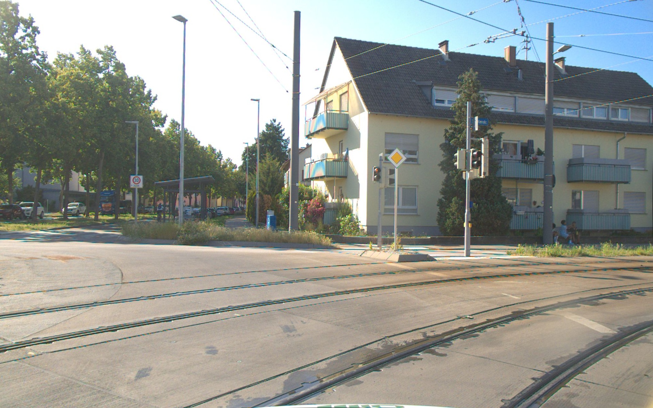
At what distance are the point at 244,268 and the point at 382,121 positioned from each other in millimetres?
19510

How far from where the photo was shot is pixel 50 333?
6084mm

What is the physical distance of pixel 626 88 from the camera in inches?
1589

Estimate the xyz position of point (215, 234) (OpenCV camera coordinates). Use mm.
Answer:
(-4528, 1243, 21411)

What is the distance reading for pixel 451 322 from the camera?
23.5ft

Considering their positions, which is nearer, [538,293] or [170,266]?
[538,293]

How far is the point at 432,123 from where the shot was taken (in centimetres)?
3128

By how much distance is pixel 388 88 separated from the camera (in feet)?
104

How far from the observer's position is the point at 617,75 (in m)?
42.0

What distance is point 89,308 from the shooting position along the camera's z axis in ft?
24.5

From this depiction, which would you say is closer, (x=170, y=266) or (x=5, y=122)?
(x=170, y=266)

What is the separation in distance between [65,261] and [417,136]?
885 inches

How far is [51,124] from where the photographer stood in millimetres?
38633

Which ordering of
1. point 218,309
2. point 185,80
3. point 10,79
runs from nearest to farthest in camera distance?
point 218,309 → point 185,80 → point 10,79

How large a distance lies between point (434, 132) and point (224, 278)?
22.8m

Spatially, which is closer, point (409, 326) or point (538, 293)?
point (409, 326)

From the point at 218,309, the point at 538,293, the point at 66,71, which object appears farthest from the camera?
the point at 66,71

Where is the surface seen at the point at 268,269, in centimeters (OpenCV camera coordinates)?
(-136, 143, 1190)

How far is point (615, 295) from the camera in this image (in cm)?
962

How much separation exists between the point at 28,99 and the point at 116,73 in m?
10.3

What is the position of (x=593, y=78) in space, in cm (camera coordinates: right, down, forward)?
(1919, -854, 4031)

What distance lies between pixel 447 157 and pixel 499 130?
7.17 metres

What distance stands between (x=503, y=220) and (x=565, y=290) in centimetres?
1706
